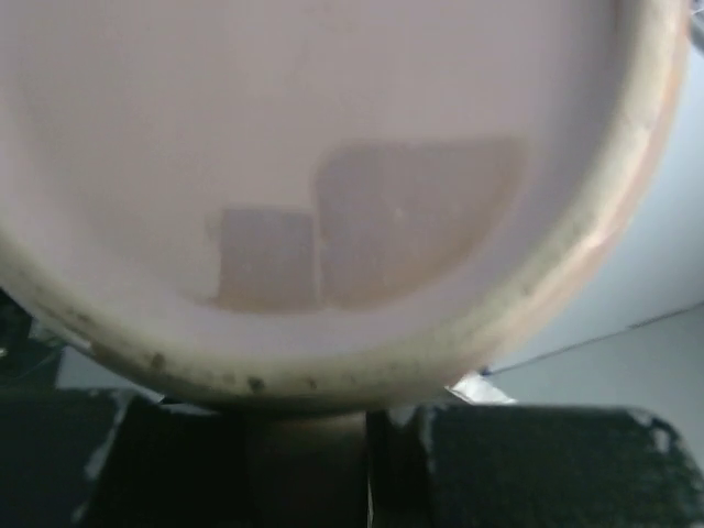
(1) The spot at [120, 39] and the spot at [622, 308]: which is further from the camera?
Solution: spot at [622, 308]
(2) Camera-to-spot at [299, 316] range? Measure in cm. A rough figure will do.
Solution: 7
(3) closer to camera: the spot at [616, 425] or the spot at [633, 94]?
Solution: spot at [616, 425]
(4) Range to the spot at [73, 43]? Measure in cm. A rough figure will do.
Solution: 7
(5) What's the camera's distance to the spot at [317, 176]? Measure in cm. A rough figure will do.
Solution: 8
